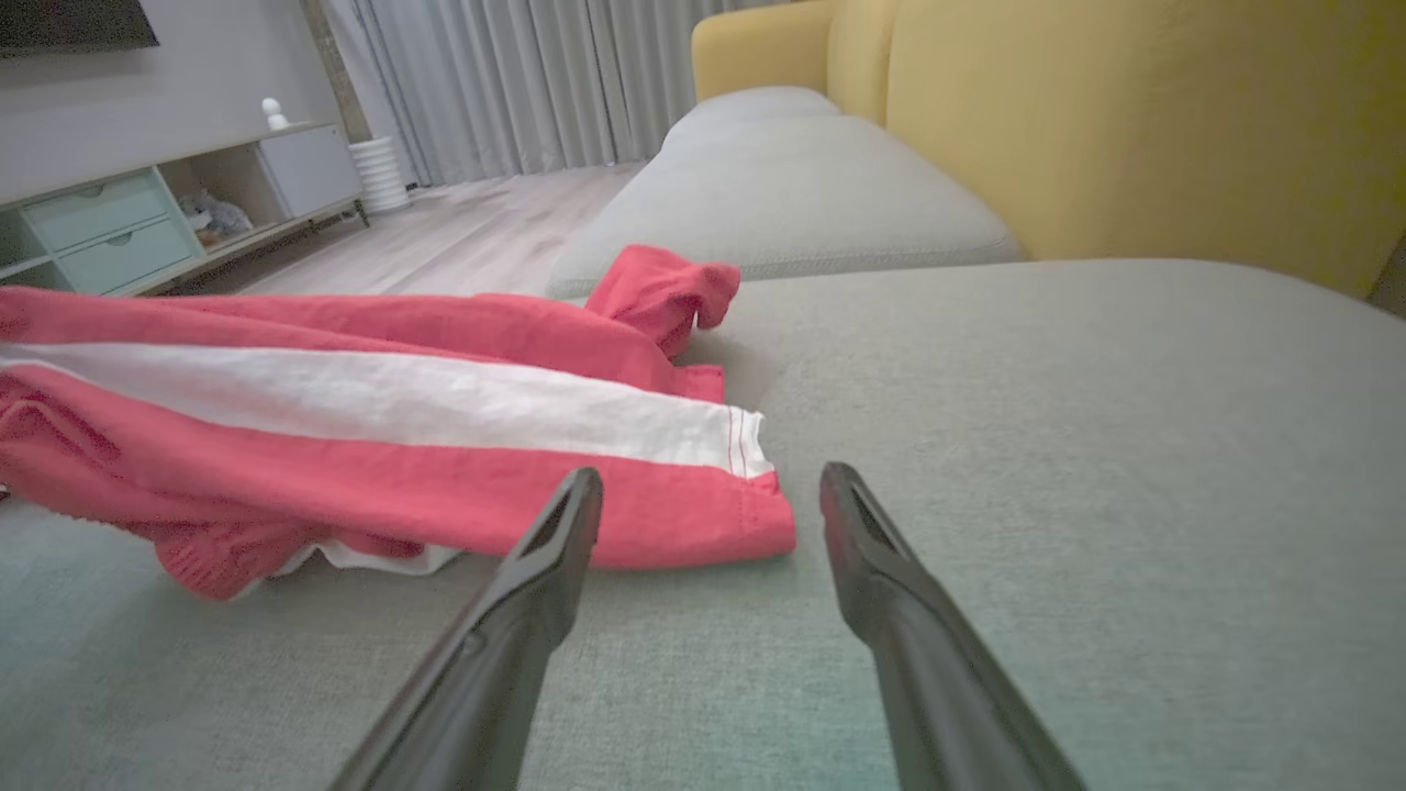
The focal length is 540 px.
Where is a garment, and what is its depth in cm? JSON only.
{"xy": [256, 426], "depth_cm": 18.7}
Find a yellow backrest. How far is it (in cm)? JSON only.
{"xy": [1164, 127], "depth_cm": 44.9}
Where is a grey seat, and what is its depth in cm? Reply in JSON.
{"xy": [1115, 424], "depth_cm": 22.6}
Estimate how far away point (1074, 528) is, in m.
0.186
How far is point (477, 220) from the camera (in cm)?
255.3
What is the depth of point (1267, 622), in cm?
15.3
